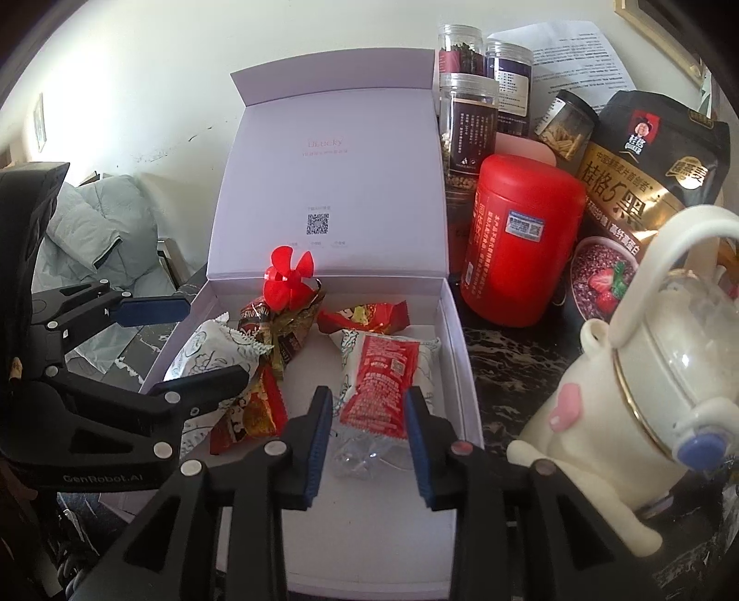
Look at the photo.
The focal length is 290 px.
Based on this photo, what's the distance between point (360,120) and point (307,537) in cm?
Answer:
It's about 35.7 centimetres.
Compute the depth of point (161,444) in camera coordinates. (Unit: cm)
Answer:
Maybe 7.2 centimetres.
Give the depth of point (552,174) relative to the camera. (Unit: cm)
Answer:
Looks like 17.2 centimetres.
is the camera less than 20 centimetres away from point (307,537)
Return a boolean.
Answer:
true
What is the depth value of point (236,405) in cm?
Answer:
Its depth is about 17.2 centimetres.
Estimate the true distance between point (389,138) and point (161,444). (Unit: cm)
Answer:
Roughly 28.8 centimetres in a straight line.
